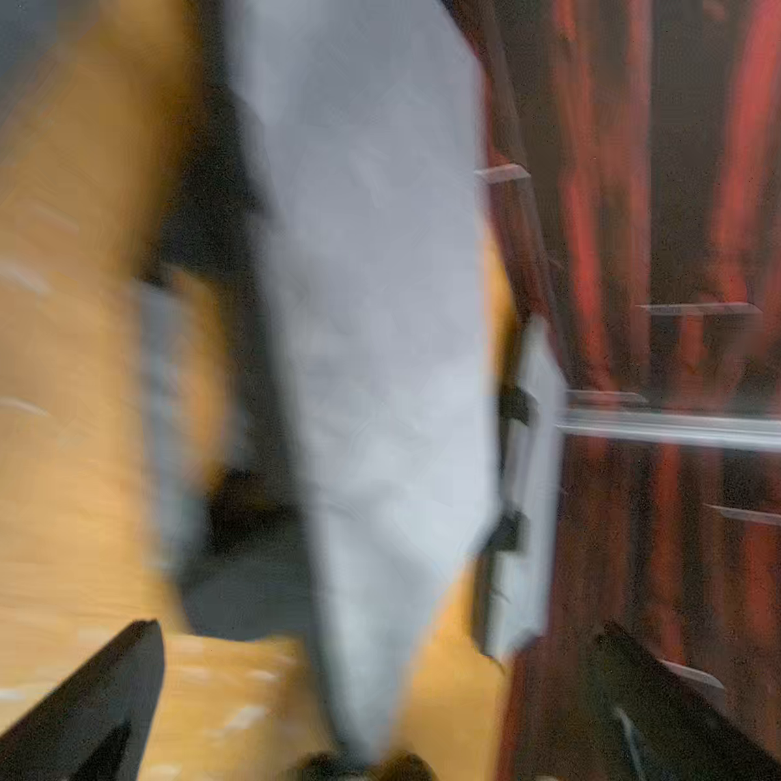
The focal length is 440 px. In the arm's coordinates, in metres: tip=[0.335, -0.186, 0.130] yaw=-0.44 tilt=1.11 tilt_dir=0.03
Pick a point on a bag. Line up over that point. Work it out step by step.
Bag: at (379, 340)
Where the gripper would land: (66, 537)
Offset right in the image ≈ 0.135 m
Offset up in the image ≈ 0.068 m
Image right, in the arm's axes = (cos(yaw), sin(yaw)) = (cos(-0.44), sin(-0.44)) = (0.905, -0.426)
Image up, in the arm's axes = (-sin(yaw), cos(yaw)) = (0.426, 0.905)
Move = offset right × image right + offset up × image up = 0.135 × (0.905, -0.426) + 0.068 × (0.426, 0.905) = (0.151, 0.004) m
Target = tip + move = (0.335, -0.186) + (0.151, 0.004) = (0.486, -0.182) m
Length of the move = √(0.151² + 0.004²) = 0.151 m
Lined up before the move (within 0.02 m)? 0.151 ≥ 0.02, so no
